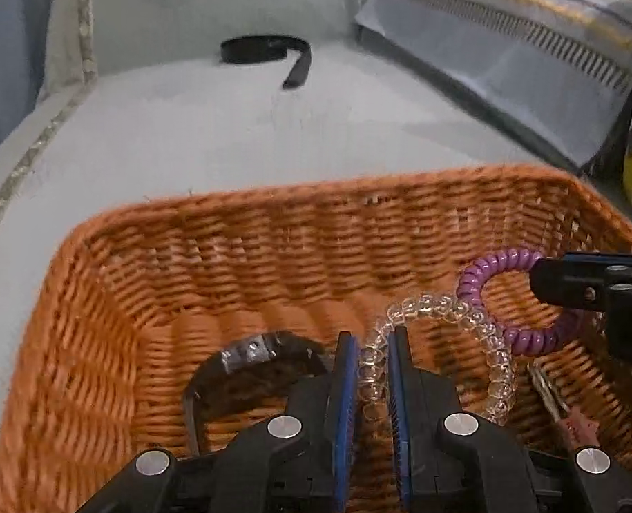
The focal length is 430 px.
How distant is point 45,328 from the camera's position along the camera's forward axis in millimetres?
147

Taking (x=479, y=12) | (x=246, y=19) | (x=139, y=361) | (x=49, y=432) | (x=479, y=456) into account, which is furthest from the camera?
(x=246, y=19)

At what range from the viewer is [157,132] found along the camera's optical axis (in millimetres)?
474

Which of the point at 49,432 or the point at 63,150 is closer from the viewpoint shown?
the point at 49,432

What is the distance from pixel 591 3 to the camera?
363 millimetres

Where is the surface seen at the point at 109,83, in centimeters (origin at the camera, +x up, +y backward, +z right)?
(33.6, -73.3, -42.7)

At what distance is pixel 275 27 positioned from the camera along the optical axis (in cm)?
85.8

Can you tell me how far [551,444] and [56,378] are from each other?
207 mm

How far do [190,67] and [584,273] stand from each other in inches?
32.14

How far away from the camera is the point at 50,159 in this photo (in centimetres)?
44.7

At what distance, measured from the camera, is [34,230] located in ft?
1.044

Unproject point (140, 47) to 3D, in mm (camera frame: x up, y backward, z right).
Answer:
(450, -801, -403)

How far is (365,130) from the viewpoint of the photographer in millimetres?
446

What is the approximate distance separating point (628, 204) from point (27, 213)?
0.596 m

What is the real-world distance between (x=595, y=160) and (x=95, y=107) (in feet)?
2.349

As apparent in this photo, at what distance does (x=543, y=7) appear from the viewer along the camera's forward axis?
41.9 cm

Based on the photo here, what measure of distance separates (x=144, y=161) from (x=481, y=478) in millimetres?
428

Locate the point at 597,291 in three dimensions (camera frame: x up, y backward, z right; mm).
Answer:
(-12, -113, 88)

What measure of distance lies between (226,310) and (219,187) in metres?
0.161

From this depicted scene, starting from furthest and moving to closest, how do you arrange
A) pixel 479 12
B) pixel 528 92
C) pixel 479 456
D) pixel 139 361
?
pixel 479 12
pixel 528 92
pixel 139 361
pixel 479 456

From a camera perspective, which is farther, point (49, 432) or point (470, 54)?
point (470, 54)

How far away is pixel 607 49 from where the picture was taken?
33.8cm
